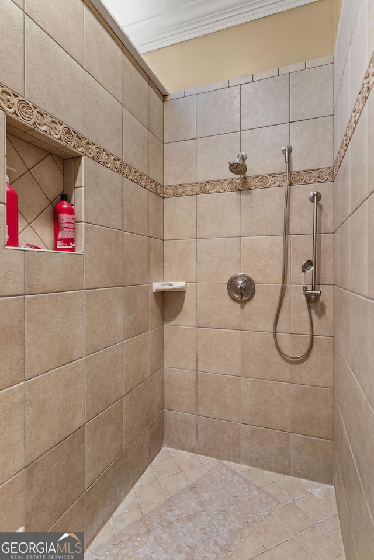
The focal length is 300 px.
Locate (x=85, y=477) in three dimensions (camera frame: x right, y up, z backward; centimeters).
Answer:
(-44, -85, -128)

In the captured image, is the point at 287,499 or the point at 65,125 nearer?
the point at 65,125

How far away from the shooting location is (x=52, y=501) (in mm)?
1105

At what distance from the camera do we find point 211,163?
1875mm

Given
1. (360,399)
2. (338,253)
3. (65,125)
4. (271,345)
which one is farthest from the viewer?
(271,345)

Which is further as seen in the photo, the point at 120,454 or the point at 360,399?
the point at 120,454

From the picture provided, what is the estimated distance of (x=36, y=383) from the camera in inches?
40.8

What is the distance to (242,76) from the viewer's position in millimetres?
1796

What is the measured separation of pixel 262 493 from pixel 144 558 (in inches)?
27.2

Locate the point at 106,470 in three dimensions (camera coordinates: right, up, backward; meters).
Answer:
(-0.38, -0.90, -1.41)

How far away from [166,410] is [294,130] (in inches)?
75.9

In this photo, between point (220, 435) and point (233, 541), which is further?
point (220, 435)

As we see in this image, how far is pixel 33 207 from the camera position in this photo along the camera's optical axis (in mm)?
1136

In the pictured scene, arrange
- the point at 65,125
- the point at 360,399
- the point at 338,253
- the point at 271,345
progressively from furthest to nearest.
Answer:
the point at 271,345 → the point at 338,253 → the point at 65,125 → the point at 360,399

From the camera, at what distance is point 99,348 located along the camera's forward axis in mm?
1360

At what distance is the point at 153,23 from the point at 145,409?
2516 mm

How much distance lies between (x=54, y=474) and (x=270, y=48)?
2.46 meters

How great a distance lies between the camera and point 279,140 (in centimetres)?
173

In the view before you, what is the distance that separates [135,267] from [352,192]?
1090 millimetres

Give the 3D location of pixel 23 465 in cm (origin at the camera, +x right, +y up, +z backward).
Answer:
(-55, -62, -99)

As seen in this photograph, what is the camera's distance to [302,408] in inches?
67.6

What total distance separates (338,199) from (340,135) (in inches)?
11.9

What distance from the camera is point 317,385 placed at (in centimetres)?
169
